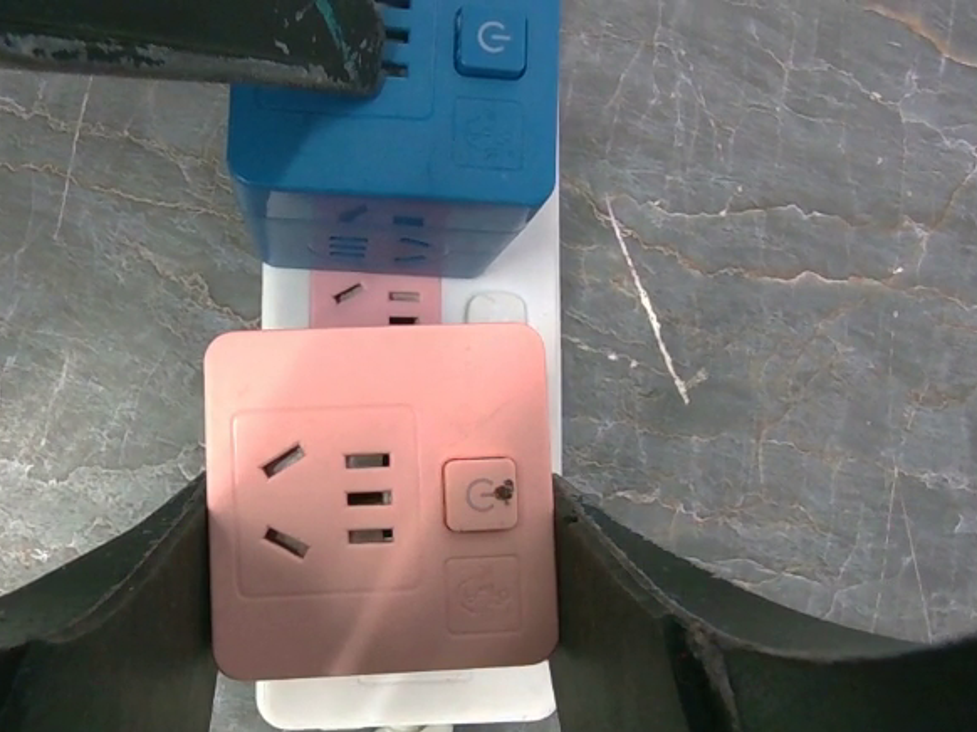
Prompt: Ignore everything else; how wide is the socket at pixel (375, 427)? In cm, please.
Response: 5.7 cm

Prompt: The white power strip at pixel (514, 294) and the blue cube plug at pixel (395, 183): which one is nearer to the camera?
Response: The blue cube plug

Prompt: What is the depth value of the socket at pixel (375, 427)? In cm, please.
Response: 12.1 cm

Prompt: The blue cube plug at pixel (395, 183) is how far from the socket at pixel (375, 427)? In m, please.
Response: 0.043 m

